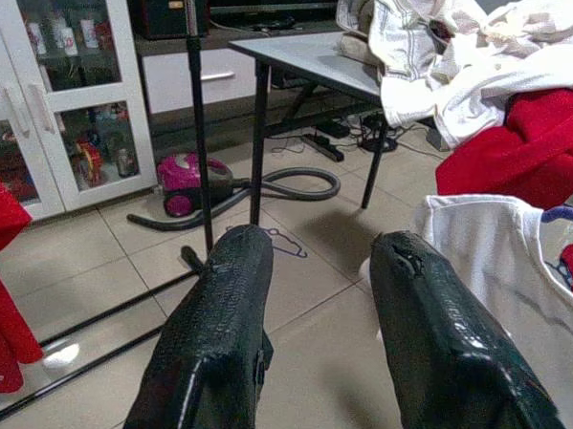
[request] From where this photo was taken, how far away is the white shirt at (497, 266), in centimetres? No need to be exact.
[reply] 33 cm
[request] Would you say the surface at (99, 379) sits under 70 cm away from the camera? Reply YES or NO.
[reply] NO
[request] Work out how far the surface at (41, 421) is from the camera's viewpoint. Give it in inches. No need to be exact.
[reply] 33 in
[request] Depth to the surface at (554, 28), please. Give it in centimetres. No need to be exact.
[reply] 66 cm
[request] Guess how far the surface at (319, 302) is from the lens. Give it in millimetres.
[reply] 1182 mm
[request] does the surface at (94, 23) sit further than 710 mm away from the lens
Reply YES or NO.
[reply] YES
